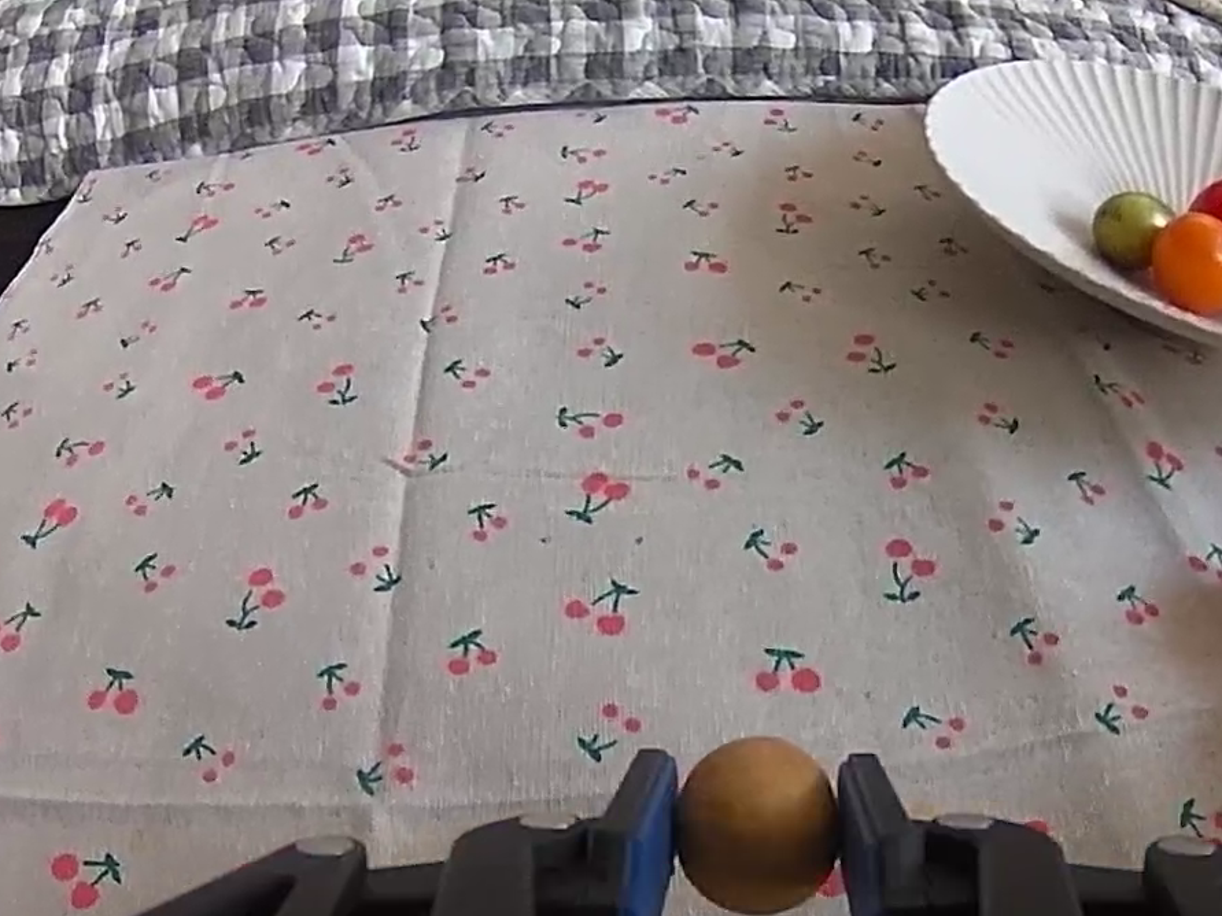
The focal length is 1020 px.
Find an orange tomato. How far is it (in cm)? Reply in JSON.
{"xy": [1202, 266], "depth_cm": 29.5}
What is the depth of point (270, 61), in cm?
36.9
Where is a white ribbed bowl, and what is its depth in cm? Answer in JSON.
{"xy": [1034, 136], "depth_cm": 35.4}
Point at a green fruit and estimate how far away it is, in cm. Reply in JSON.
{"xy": [1126, 222], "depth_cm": 31.0}
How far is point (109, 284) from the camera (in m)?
0.31
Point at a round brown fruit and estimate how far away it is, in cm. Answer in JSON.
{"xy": [753, 823], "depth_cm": 13.2}
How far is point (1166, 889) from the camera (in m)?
0.09
